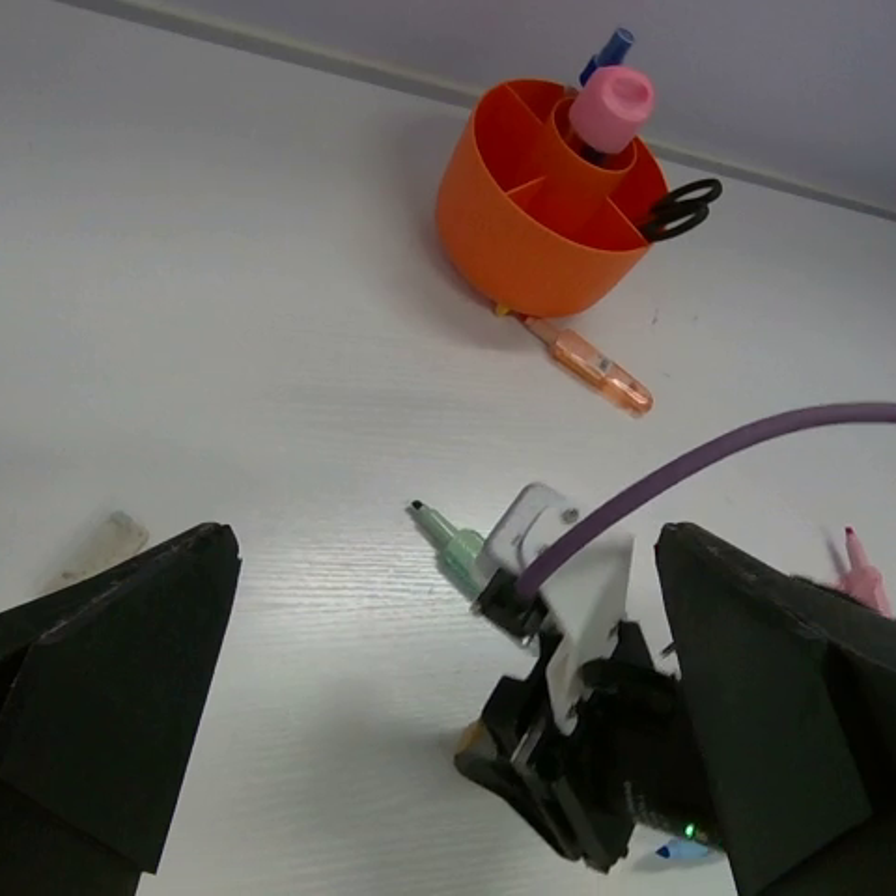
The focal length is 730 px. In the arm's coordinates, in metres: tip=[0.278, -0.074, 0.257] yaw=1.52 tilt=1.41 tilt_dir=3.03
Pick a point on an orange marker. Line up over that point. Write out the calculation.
Orange marker: pixel (574, 353)
Going straight down, the gripper lands at: (269, 725)
Offset right in the picture: about 0.174 m
Offset up in the picture: about 0.257 m
Picture right, in the arm's axes = (cos(yaw), sin(yaw)) = (cos(1.52), sin(1.52)) = (0.051, 0.999)
Picture up, in the arm's axes = (-sin(yaw), cos(yaw)) = (-0.999, 0.051)
Move = offset right * picture right + offset up * picture up = 0.174 * (0.051, 0.999) + 0.257 * (-0.999, 0.051) = (-0.248, 0.187) m
New position = tip + move = (0.278, -0.074) + (-0.248, 0.187) = (0.030, 0.113) m
Length of the move = sqrt((-0.248)^2 + 0.187^2) = 0.311 m
Lined up already (within 0.02 m)? 0.311 >= 0.02, so no
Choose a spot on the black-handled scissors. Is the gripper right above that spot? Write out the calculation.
Black-handled scissors: pixel (682, 210)
Going straight down, the gripper lands at: (269, 725)
Offset right in the picture: about 0.202 m
Offset up in the picture: about 0.309 m
Picture right, in the arm's axes = (cos(yaw), sin(yaw)) = (cos(1.52), sin(1.52)) = (0.051, 0.999)
Picture up, in the arm's axes = (-sin(yaw), cos(yaw)) = (-0.999, 0.051)
Move = offset right * picture right + offset up * picture up = 0.202 * (0.051, 0.999) + 0.309 * (-0.999, 0.051) = (-0.298, 0.218) m
New position = tip + move = (0.278, -0.074) + (-0.298, 0.218) = (-0.020, 0.144) m
Length of the move = sqrt((-0.298)^2 + 0.218^2) = 0.369 m
Lined up (within 0.02 m)? 0.369 >= 0.02, so no
